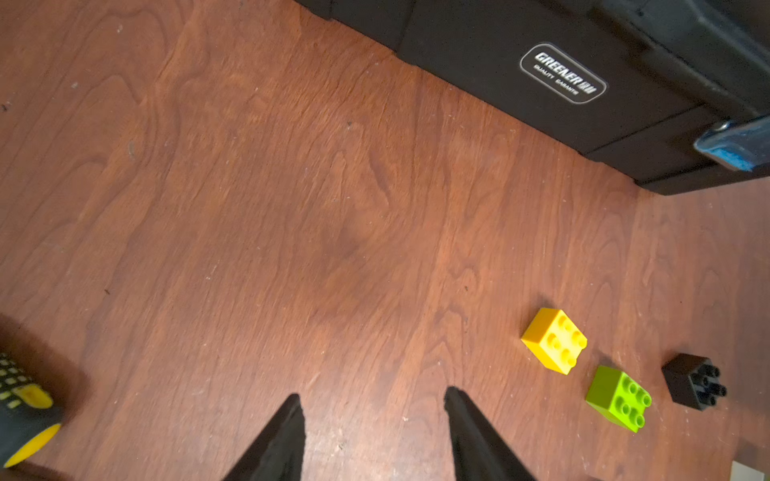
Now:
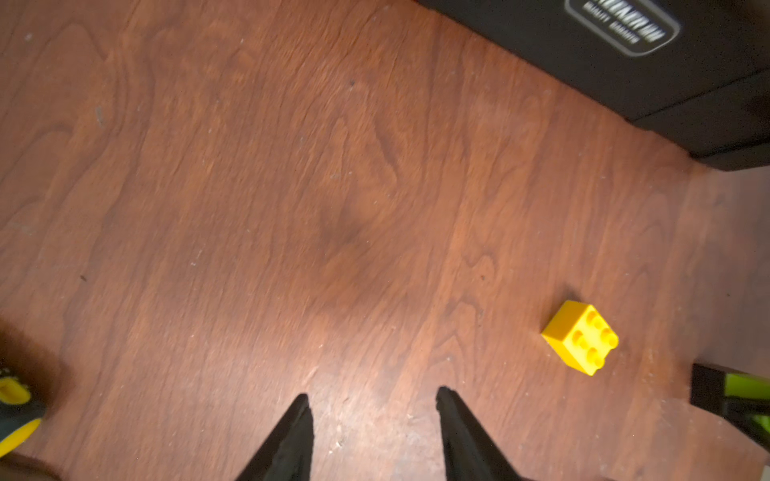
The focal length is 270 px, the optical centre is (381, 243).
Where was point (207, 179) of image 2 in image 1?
[224, 203]
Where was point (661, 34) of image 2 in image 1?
[594, 88]
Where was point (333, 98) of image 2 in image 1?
[334, 135]
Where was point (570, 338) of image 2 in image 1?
[545, 340]
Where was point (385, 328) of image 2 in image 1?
[381, 335]
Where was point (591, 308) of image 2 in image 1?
[561, 313]
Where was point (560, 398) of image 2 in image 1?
[542, 399]
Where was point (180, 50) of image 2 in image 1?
[204, 96]
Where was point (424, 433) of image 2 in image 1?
[419, 435]
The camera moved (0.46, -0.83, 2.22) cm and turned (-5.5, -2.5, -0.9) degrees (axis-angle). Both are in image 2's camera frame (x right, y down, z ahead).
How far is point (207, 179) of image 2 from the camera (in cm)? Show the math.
In image 1: (224, 203)
Lens distortion: small
Corrected for the turn = (224, 203) rotated by (5.5, 2.5, 0.9) degrees = (237, 175)
Parallax in x = 237 - 207 = 30 px
Pixels from centre = 237 - 381 = -144 px
Depth = (focal length * move right - pixels from centre * move ahead) / parallax = (270 * 0.46 - (-144) * 2.22) / 30 = (124.2 - (-319.68)) / 30 = 443.88 / 30 = 14.8 cm
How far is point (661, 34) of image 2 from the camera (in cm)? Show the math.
In image 1: (594, 88)
Lens distortion: small, but non-square pixels can throw off triangulation
Depth by eye: about 13.6 cm
